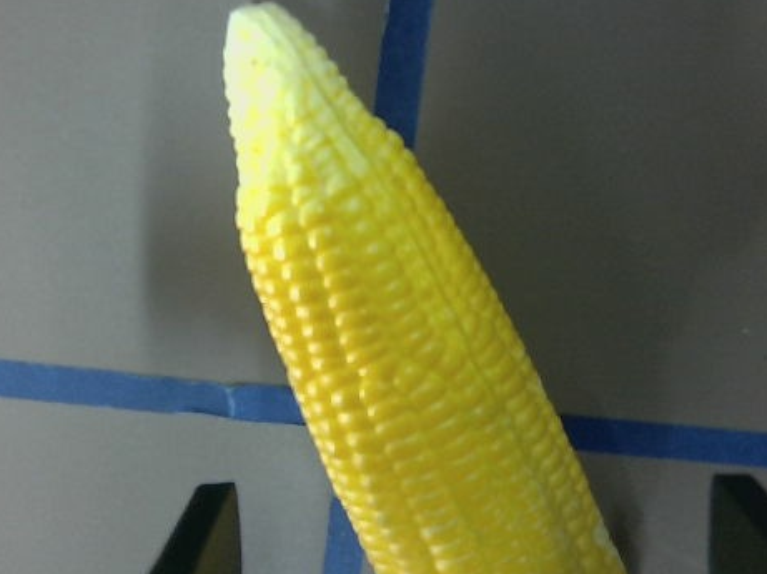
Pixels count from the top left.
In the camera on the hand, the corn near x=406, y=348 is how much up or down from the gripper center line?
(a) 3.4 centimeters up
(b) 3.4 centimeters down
(a) 3.4 centimeters up

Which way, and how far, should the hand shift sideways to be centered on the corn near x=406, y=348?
1.3 centimeters to the left

